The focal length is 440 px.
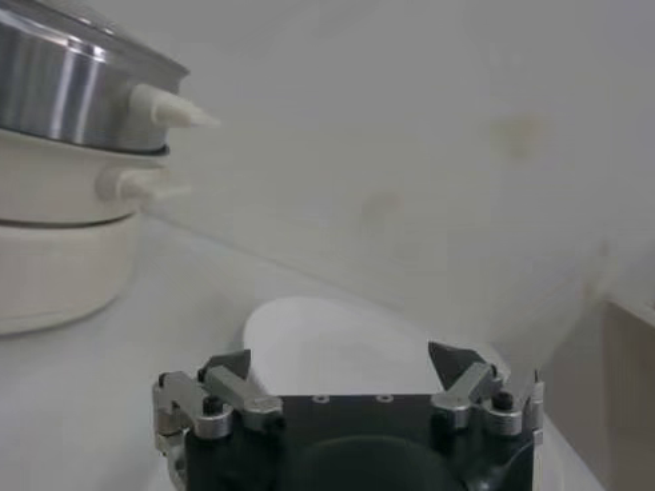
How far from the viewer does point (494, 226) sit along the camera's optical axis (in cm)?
69.1

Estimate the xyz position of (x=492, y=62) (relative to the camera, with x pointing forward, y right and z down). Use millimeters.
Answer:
(638, 238, -264)

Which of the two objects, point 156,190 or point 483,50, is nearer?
point 156,190

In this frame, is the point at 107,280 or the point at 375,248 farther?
the point at 375,248

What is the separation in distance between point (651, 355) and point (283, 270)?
24.10 inches

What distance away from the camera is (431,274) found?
707 mm

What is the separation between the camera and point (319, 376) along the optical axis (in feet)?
1.323

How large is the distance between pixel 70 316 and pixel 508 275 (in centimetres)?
61.8

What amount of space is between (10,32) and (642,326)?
85.8 centimetres

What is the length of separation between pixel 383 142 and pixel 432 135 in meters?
0.074

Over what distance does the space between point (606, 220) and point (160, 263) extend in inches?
26.09

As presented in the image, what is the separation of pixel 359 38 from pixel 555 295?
1.664ft

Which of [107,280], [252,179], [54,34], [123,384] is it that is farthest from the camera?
[252,179]

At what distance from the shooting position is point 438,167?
2.197 feet

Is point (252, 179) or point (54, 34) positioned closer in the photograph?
point (54, 34)

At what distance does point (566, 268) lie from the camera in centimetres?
70.8

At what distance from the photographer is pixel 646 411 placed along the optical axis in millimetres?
727

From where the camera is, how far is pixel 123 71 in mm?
291

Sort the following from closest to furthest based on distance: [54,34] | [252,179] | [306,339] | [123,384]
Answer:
[54,34]
[123,384]
[306,339]
[252,179]

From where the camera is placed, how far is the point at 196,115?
13.01 inches

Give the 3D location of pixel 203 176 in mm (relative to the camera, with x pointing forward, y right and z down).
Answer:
(666, -188, -104)

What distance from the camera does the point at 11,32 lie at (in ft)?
0.766

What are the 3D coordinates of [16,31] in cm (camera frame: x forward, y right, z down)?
(23.5, -16.8, -11.6)
